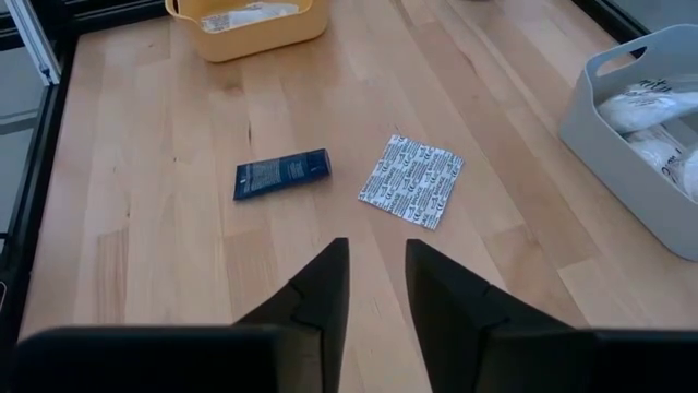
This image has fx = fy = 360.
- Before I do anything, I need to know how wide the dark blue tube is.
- Somewhere near 0.03 m.
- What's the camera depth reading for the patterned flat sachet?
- The patterned flat sachet sits about 0.36 m away.
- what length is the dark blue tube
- My estimate is 0.10 m.
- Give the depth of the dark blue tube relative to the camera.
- Depth: 0.36 m.
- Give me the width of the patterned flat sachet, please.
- About 0.08 m.
